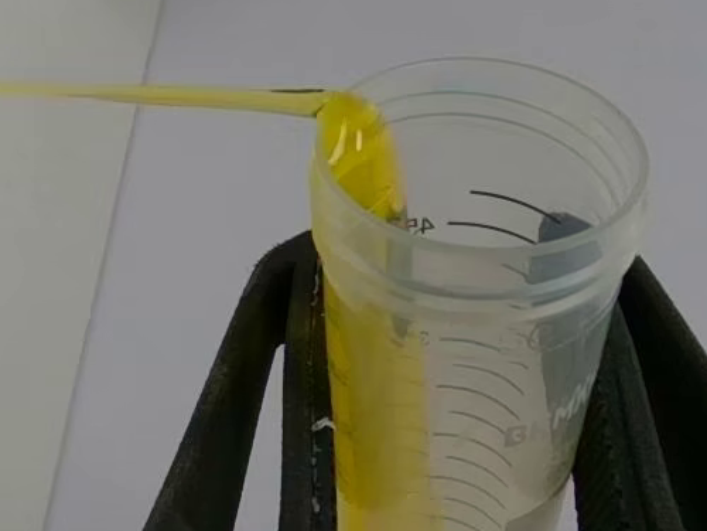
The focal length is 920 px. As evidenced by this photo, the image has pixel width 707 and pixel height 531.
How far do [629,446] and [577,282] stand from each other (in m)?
0.017

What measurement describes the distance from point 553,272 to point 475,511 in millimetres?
34

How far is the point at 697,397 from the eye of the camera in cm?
9.5

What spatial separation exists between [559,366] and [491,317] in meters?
0.010

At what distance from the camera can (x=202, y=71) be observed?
394 millimetres

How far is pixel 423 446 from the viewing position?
0.339 ft

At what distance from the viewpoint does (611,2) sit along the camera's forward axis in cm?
35.8

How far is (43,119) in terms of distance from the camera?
33.4 cm

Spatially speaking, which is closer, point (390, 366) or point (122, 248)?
point (390, 366)

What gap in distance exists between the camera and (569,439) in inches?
4.12

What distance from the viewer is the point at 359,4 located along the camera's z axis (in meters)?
0.384

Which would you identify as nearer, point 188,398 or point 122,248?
point 188,398

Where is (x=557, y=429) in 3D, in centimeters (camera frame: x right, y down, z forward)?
(2.3, 1.8, 10.2)

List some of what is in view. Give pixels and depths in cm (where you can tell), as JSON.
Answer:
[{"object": "thin yellow stream", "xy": [94, 96], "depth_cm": 36.2}, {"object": "clear test tube", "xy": [461, 341]}]

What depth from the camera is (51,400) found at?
13.87 inches

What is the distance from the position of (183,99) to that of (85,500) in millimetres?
166

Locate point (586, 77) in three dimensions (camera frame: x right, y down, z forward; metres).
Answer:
(0.089, -0.071, 0.352)

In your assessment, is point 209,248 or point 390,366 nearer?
point 390,366
